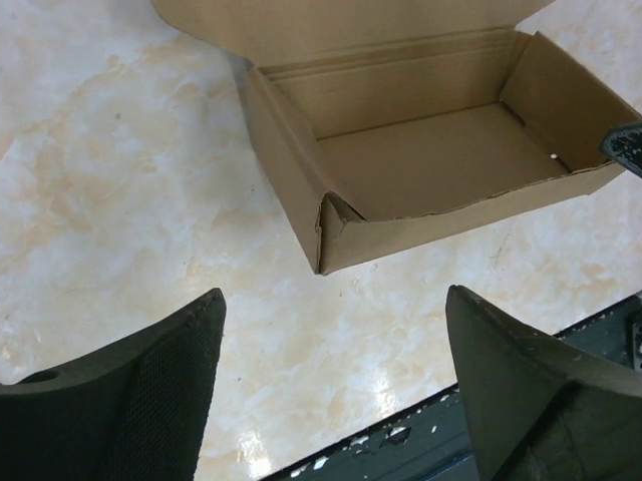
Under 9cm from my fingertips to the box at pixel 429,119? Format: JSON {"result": false}
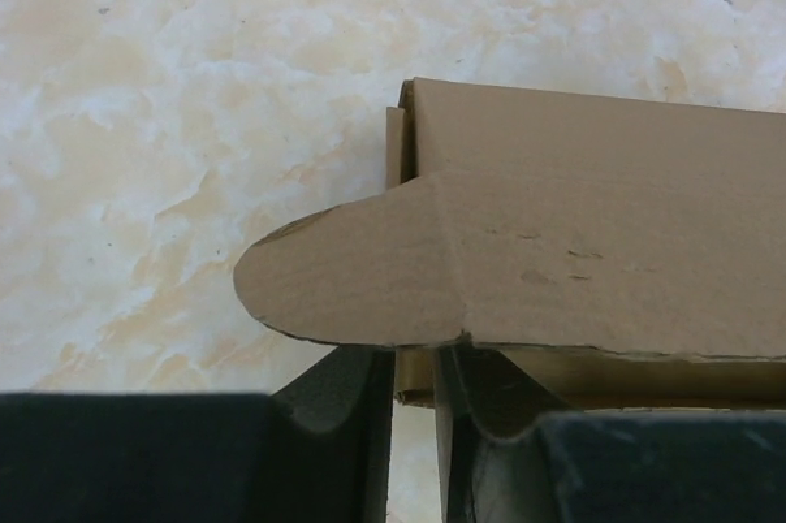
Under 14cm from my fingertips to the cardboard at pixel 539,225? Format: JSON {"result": true}
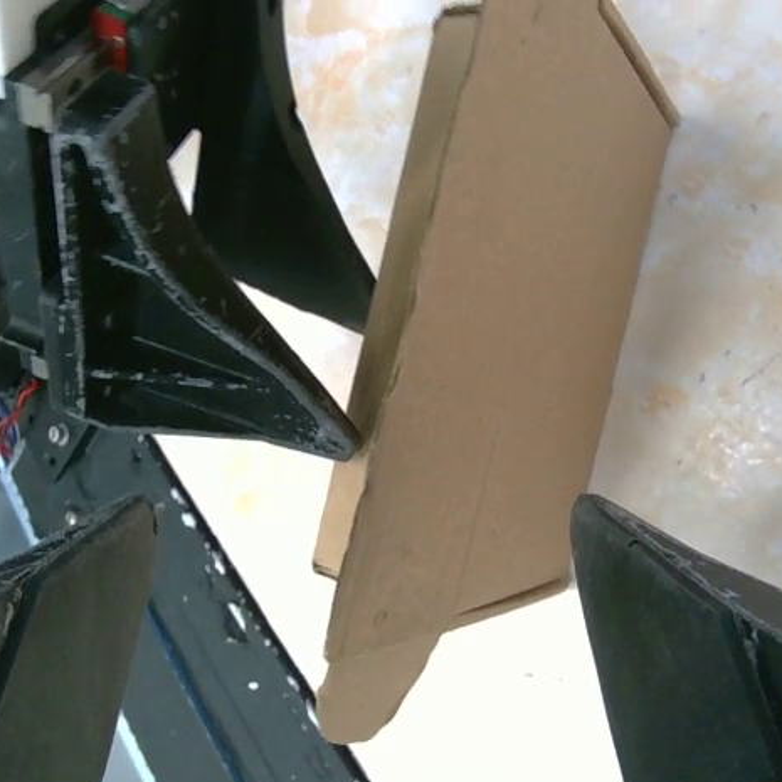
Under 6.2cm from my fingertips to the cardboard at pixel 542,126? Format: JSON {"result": false}
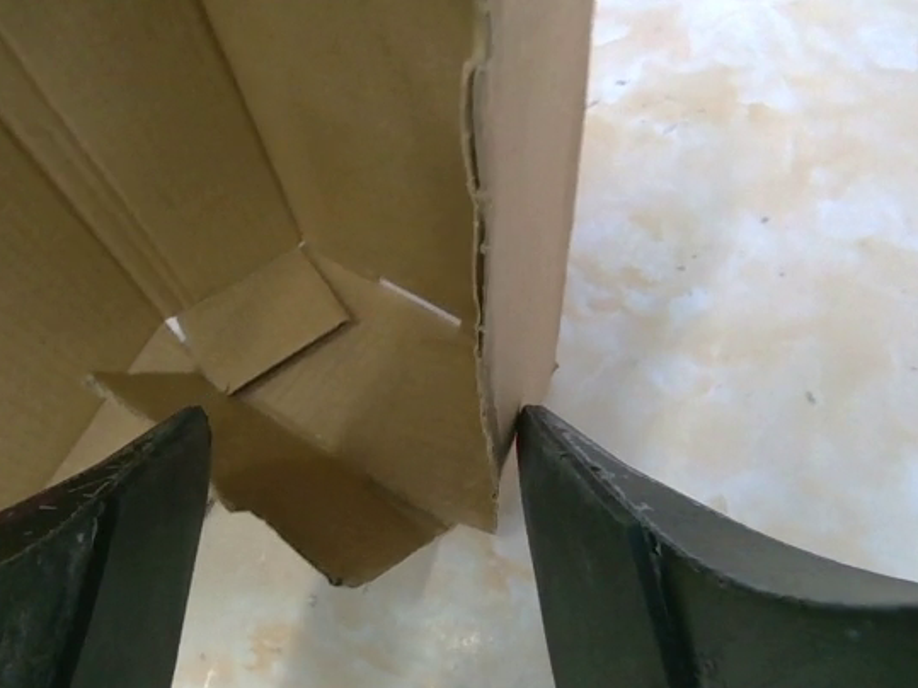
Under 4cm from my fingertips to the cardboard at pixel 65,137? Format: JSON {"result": false}
